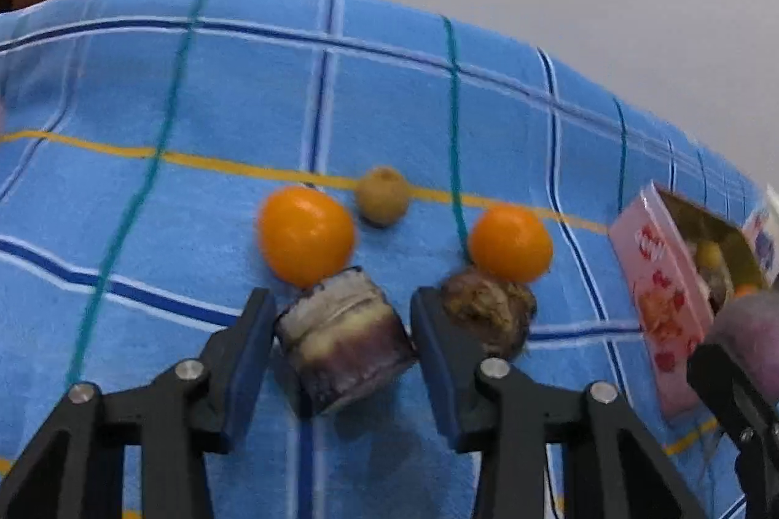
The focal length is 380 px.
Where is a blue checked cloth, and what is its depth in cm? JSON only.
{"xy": [169, 243], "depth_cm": 14.2}
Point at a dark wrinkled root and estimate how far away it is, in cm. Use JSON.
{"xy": [488, 312], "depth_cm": 12.4}
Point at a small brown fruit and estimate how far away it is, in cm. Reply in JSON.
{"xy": [382, 196], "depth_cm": 16.8}
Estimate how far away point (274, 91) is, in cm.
19.2
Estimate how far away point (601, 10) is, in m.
0.849
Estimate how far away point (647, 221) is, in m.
0.180
